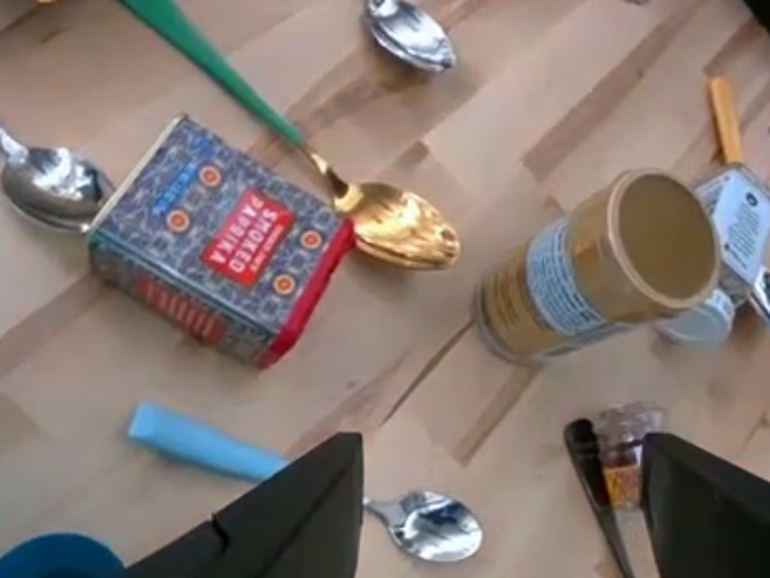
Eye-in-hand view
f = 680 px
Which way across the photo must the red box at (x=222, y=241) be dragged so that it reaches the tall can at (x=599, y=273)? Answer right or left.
right
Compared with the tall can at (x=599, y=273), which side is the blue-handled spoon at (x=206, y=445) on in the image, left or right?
left
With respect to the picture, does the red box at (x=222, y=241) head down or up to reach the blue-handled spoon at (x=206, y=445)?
down
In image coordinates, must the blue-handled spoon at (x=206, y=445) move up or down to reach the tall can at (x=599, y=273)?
up
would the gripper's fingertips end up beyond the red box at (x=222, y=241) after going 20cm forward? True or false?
true
